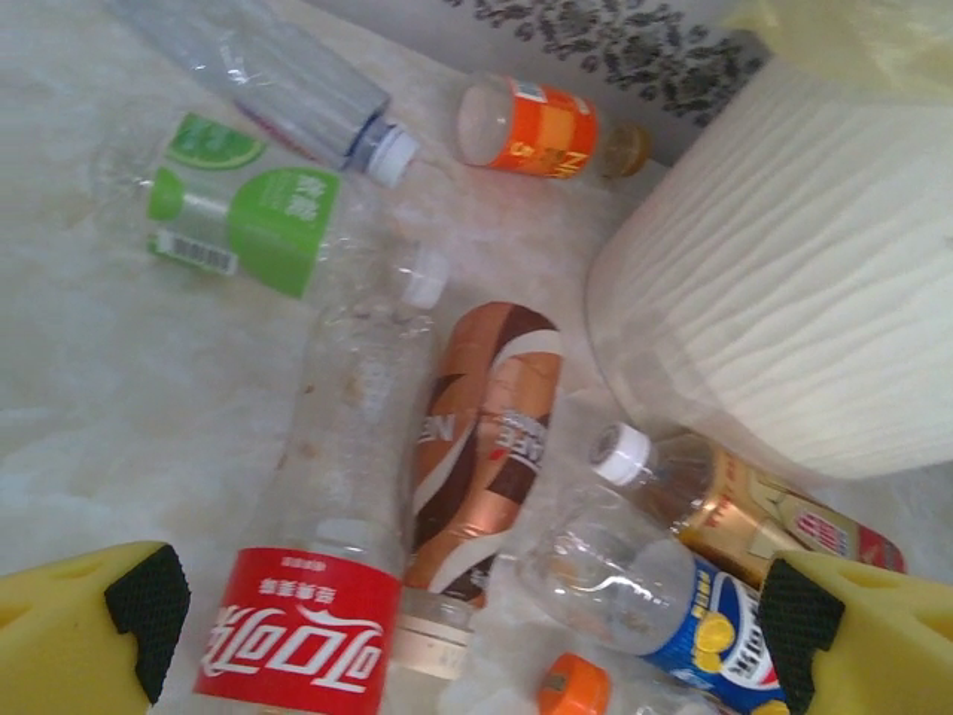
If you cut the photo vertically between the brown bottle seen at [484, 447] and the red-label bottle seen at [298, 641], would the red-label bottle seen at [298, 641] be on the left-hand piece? yes
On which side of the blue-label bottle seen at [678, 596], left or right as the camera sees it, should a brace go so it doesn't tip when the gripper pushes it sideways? right
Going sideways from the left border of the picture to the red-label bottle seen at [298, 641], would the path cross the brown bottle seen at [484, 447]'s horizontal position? no
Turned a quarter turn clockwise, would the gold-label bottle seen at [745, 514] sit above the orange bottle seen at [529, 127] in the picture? no
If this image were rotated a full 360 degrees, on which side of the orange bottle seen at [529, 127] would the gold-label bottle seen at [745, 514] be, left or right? right
